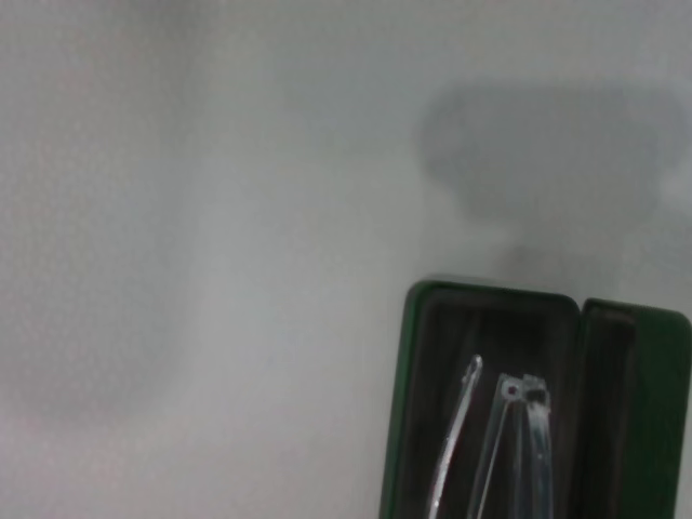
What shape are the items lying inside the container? Long and thin
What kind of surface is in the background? It is a plain, pale grey surface with some soft shadows on it.
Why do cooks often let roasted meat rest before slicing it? Resting helps the meat hold on to more of its juices when it is cut.
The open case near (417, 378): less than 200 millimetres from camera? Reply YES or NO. NO
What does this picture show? An open green case with a dark inside holds a few shiny, slender metal or clear items, near the bottom right of a pale grey surface.
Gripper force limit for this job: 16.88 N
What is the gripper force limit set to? 16.88 N
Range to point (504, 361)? 250 millimetres
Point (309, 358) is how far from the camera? 252 millimetres
